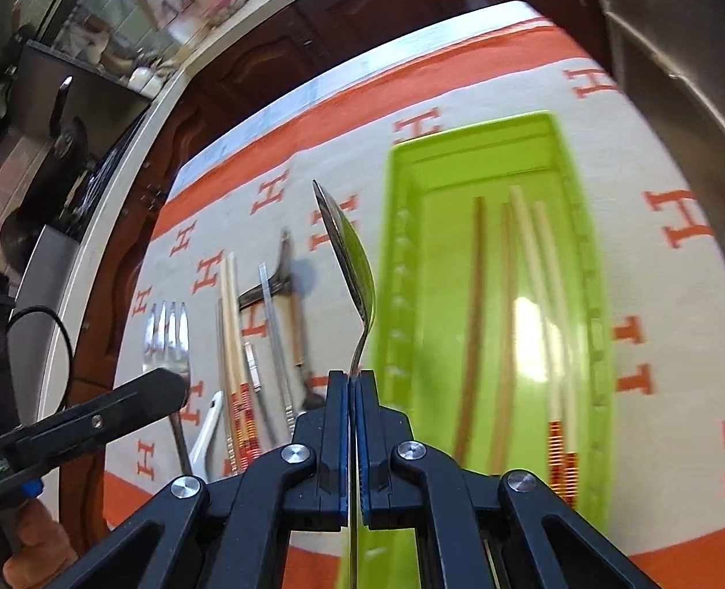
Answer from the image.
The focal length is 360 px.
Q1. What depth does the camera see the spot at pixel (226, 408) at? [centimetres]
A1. Around 28.1 cm.

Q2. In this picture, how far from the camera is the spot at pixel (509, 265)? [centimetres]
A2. Approximately 20.1 cm.

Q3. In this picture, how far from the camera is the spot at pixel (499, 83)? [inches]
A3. Somewhere near 10.6 in.

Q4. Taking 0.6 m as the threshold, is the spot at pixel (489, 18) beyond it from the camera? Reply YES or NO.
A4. NO

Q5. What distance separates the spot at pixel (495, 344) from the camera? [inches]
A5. Depth: 7.4 in.

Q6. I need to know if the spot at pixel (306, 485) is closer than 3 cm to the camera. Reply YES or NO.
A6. NO

